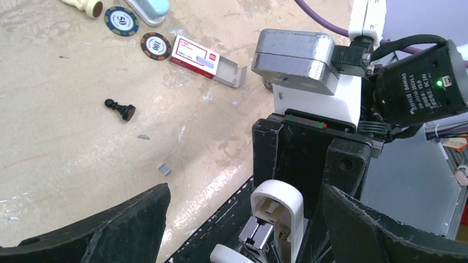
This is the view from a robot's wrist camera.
### sideways move needed to align with the black pawn? A rough figure will do.
The side-to-side move that centers the gripper on the black pawn is 150 millimetres to the left.

### how far forward along the gripper's pointing direction is the round poker chip at (x=121, y=21) relative to the finger tips
A rough figure will do.
Measured along the approach axis, the fingertips are short of the round poker chip at (x=121, y=21) by 265 millimetres.

### Please estimate how far the black pawn lies ahead of the gripper tips along its pointing axis. A rough figure will do.
Along the tool axis, the black pawn sits beyond the tool tip by 158 millimetres.

### To grab the round poker chip at (x=121, y=21), do I steer left or right?
The lateral correction needed for the round poker chip at (x=121, y=21) is to the left.

